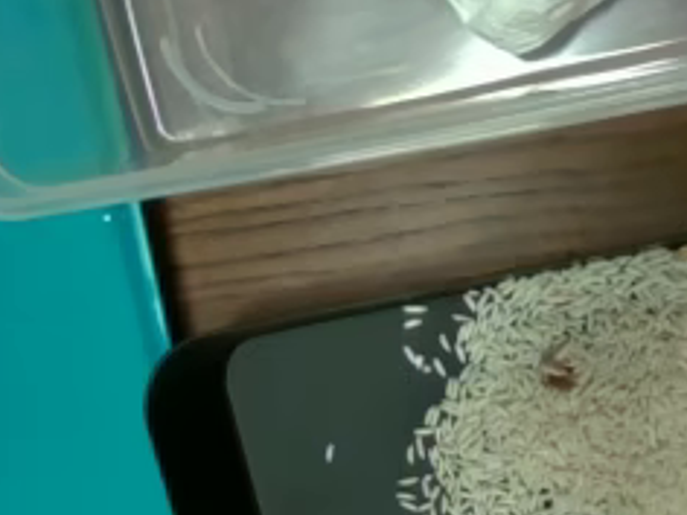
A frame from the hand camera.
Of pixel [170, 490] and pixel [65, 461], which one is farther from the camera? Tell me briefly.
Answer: Of pixel [65, 461] and pixel [170, 490], the one with the larger depth is pixel [65, 461].
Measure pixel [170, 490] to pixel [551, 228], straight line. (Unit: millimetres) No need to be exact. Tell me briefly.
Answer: Going straight from pixel [170, 490] to pixel [551, 228] covers 142 mm.
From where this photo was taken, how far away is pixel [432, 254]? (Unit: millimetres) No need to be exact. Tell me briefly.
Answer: Pixel [432, 254] sits 295 mm from the camera.
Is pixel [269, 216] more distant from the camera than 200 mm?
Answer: Yes
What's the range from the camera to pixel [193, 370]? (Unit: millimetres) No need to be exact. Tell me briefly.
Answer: Pixel [193, 370] is at a depth of 295 mm.
